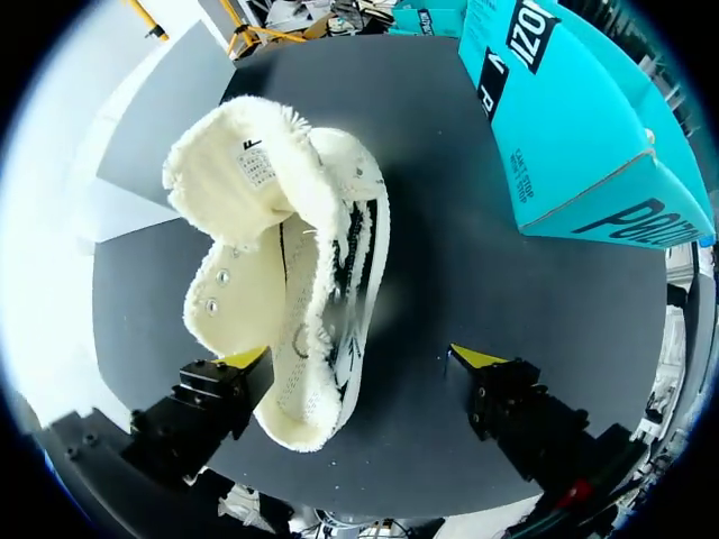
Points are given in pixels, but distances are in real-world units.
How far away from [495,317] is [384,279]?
103 millimetres

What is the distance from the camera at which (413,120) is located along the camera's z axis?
0.205 meters

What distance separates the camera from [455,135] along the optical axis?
198 millimetres

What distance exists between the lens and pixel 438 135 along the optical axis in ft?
0.656

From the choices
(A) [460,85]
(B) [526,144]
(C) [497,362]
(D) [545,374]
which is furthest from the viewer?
(A) [460,85]

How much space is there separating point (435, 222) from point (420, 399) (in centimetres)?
15.3

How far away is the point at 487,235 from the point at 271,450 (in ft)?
1.012

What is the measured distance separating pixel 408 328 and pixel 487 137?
20.7 cm

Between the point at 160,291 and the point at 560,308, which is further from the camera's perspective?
the point at 160,291

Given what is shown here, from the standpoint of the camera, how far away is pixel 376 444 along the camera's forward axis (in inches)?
6.90

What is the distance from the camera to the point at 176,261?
0.223 m

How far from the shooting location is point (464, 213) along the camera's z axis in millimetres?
189

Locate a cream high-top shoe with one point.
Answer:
[299, 271]

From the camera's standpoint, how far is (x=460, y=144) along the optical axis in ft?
0.645

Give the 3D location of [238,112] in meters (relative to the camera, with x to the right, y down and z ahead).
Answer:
(-0.050, -0.063, 0.072)

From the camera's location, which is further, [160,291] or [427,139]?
[160,291]

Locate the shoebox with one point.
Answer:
(561, 124)

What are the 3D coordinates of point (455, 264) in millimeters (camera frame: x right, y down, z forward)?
(78, -2, 186)

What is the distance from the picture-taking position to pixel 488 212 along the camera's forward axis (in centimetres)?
18.7
